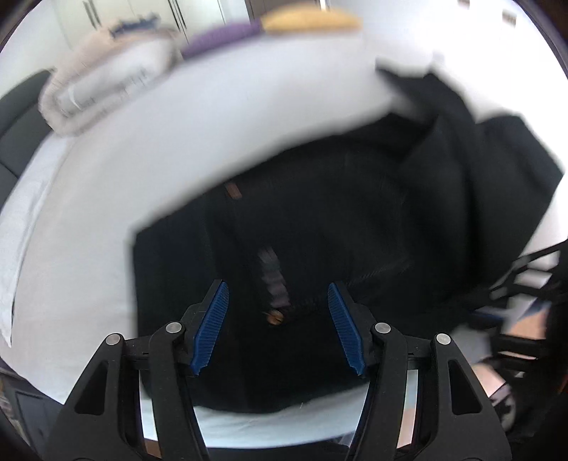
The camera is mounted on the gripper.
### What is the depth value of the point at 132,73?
I'd say 21.5 in.

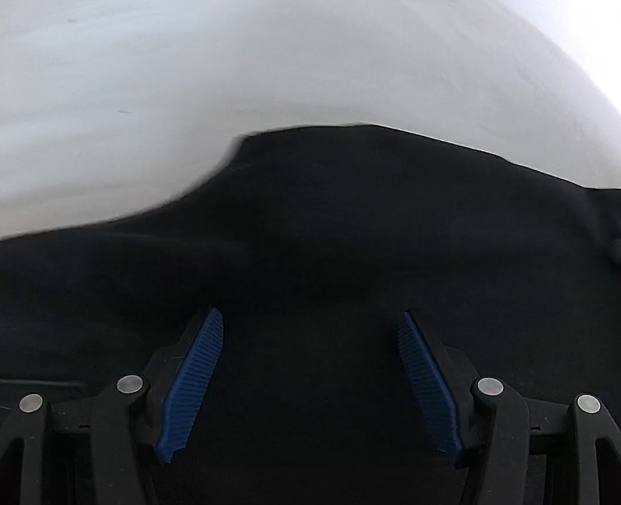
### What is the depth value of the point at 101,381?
I'd say 3.9 in.

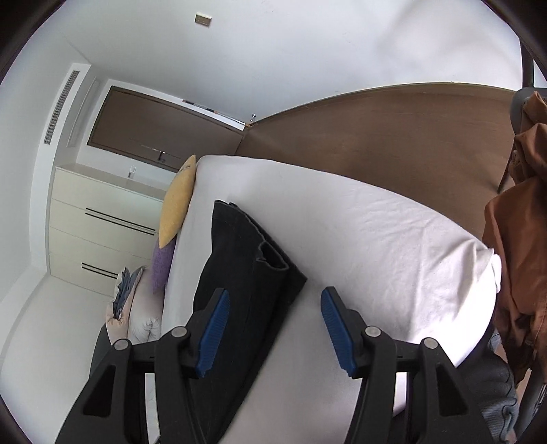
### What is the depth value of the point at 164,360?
I'd say 2.2 in.

